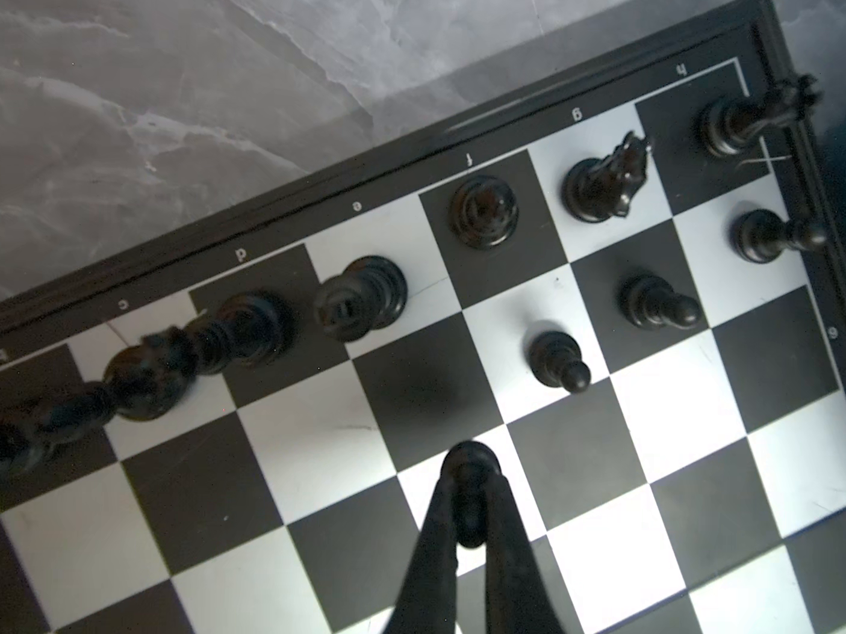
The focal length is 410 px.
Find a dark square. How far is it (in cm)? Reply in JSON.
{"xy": [428, 390], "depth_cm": 12.2}
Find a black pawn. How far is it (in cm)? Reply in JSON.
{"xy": [467, 480], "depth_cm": 9.4}
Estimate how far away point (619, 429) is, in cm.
12.8
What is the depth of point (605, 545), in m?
0.13
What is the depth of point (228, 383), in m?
0.12
